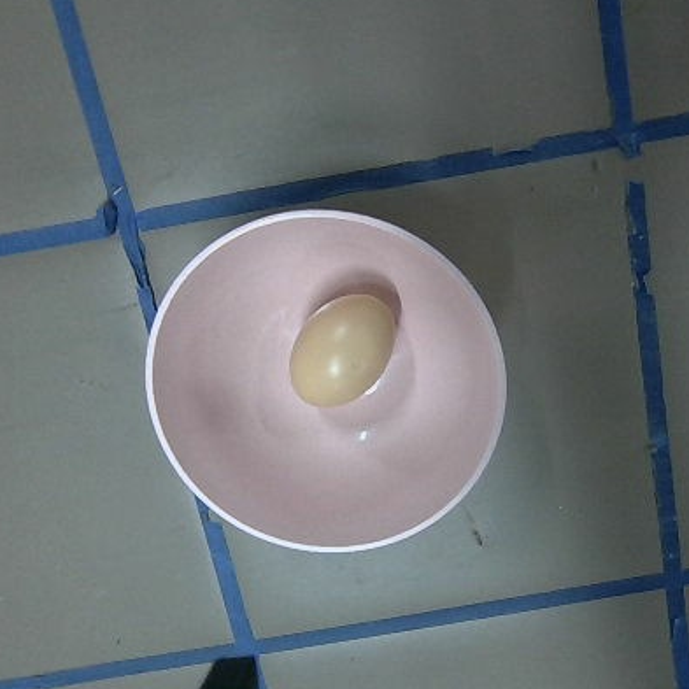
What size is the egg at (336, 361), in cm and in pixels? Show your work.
Physical span ≈ 5.6 cm
Edge pixels: (314, 406), (369, 296)
Span in pixels = √((369 − 314)² + (406 − 296)²) = 123 px
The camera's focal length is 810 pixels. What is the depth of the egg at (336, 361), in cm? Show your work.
Depth = focal length × physical span / span in pixels = 810 × 5.6 / 123 = 36.9 cm
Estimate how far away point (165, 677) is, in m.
0.460
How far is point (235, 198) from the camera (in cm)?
38.4
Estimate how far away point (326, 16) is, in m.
0.361
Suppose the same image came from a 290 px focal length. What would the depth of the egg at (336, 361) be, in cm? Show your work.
Depth = focal length × physical span / span in pixels = 290 × 5.6 / 123 = 13.2 cm
